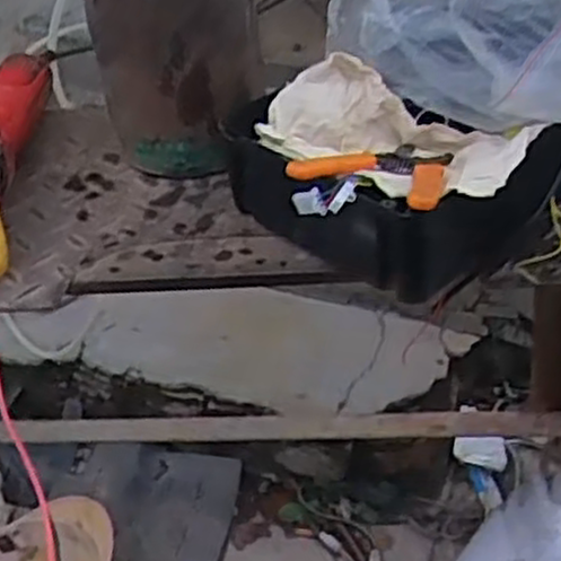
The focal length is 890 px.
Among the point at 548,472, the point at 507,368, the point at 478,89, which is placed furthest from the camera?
the point at 507,368

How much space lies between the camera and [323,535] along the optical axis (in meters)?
1.358

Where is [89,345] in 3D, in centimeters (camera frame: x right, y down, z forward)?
(-30.7, 10.5, 143.6)

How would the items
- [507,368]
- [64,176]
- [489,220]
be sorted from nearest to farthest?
[489,220] < [64,176] < [507,368]

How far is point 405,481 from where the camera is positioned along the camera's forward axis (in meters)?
1.420

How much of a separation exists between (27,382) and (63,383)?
5.9cm

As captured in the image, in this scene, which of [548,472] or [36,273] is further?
[548,472]

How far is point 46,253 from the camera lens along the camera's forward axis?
2.377 feet

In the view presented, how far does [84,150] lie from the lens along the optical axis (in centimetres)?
84.5

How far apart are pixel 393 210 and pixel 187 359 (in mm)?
883

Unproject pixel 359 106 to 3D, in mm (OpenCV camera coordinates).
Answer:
(63, -138, 702)

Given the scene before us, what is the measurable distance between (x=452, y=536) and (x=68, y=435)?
59.8cm

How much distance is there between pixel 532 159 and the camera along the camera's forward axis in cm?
61.9

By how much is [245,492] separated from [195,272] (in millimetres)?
769

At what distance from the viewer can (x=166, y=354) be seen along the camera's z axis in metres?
1.437

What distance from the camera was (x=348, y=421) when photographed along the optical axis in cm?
130.4

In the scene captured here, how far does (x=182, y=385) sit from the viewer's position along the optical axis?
1.426 m

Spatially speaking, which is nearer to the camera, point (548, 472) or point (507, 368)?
point (548, 472)

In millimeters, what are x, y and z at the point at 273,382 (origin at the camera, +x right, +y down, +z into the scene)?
(-11, 163, 1424)

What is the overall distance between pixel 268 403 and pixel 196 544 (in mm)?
239

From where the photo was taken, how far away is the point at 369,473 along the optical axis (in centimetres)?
141.1

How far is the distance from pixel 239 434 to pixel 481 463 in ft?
1.343

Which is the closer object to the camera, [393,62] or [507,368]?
[393,62]
